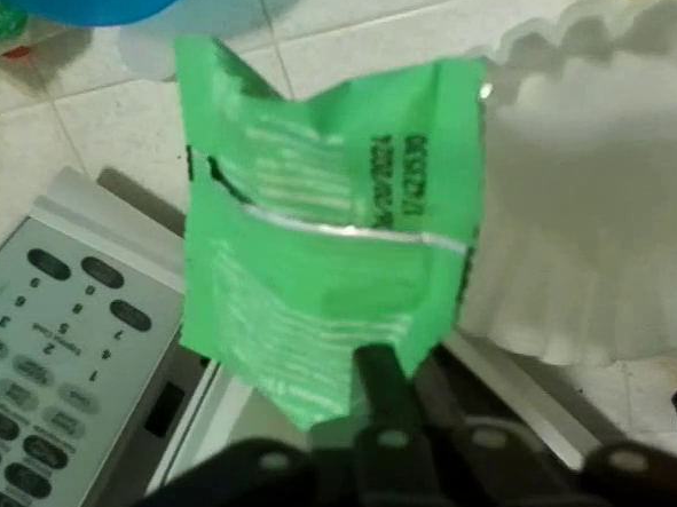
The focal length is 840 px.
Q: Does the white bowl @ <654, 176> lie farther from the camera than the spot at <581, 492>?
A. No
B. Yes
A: B.
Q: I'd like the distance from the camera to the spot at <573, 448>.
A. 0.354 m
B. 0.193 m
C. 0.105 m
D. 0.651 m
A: A.
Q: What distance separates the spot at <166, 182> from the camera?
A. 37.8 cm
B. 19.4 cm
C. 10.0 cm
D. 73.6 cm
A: A.
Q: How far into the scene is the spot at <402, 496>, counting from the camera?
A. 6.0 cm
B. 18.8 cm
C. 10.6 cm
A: C.
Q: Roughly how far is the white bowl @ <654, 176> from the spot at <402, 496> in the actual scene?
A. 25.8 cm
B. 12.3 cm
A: A.
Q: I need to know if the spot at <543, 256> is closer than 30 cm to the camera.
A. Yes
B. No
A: B.
